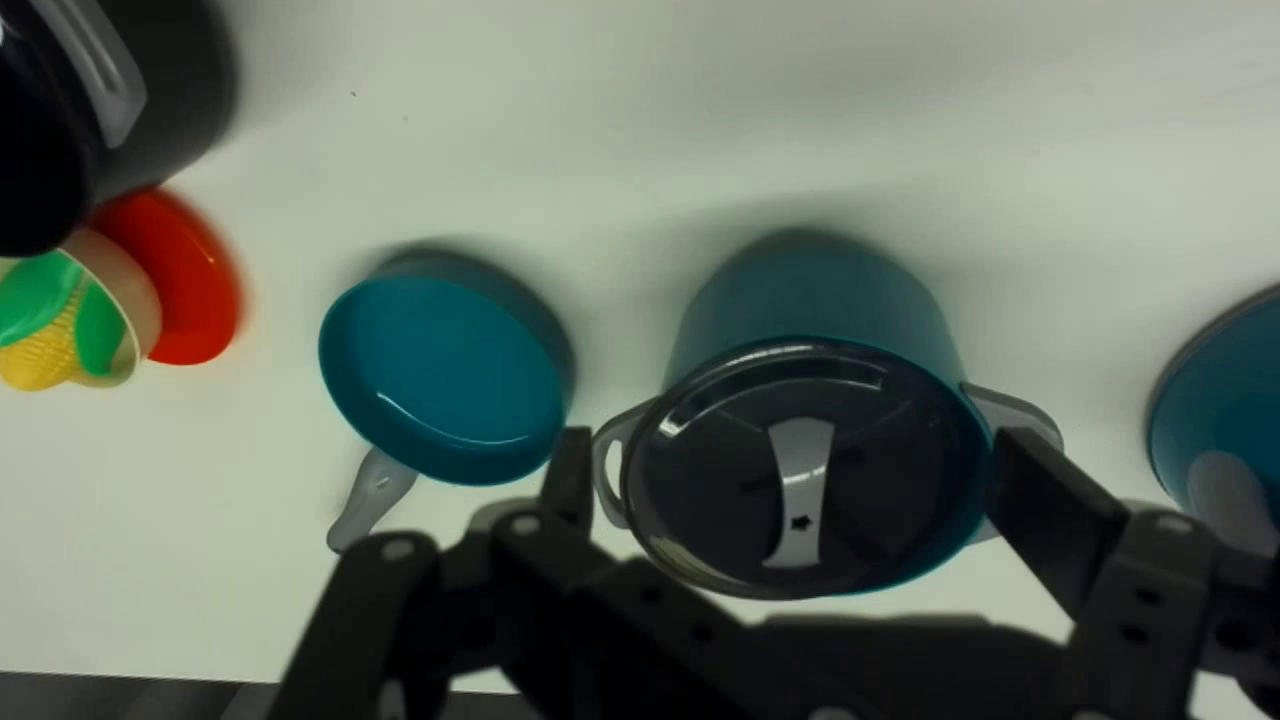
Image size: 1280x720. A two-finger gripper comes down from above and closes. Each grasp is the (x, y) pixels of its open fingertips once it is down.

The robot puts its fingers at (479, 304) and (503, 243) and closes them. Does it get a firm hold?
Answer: Yes

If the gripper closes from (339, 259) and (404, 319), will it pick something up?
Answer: Yes

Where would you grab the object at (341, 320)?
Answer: [[465, 374], [528, 481]]

